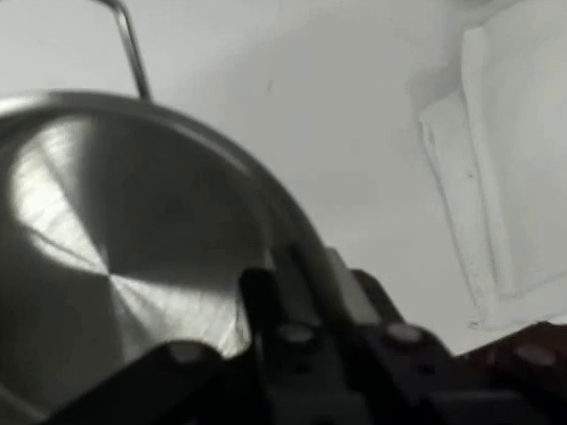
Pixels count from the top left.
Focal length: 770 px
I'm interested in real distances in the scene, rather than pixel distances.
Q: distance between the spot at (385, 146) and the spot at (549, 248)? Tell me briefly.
The spot at (385, 146) and the spot at (549, 248) are 10.7cm apart.
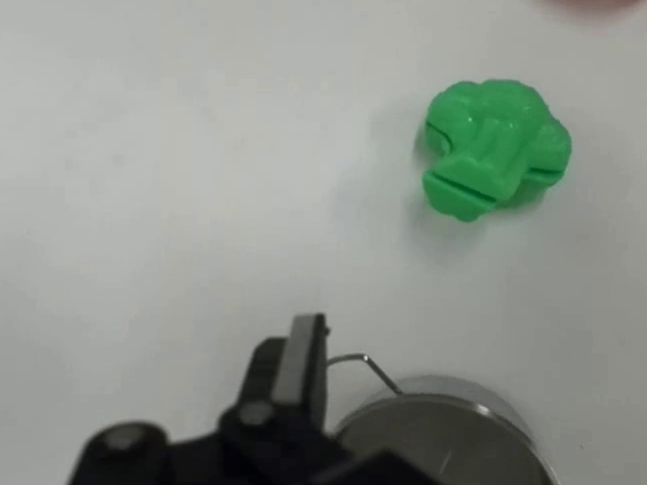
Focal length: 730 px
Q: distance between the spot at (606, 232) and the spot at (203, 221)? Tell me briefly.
The spot at (606, 232) and the spot at (203, 221) are 17.4cm apart.
